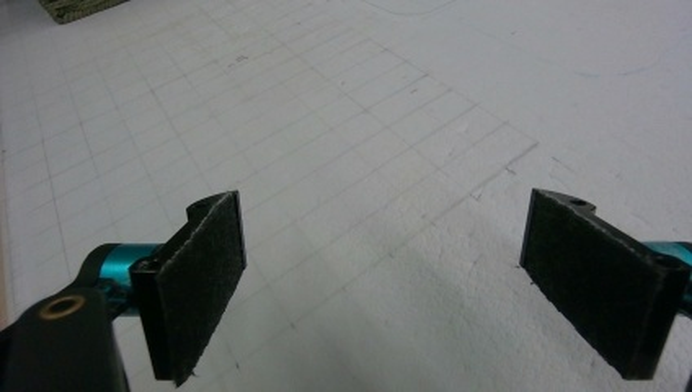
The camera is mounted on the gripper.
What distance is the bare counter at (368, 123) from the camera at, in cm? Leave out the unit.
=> 19.5
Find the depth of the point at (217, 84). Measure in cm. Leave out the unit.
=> 23.5
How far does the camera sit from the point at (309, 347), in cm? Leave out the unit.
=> 12.8
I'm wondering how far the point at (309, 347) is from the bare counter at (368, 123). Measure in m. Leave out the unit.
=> 0.118
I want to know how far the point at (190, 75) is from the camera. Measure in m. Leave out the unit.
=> 0.245
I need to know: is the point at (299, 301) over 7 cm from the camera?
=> yes
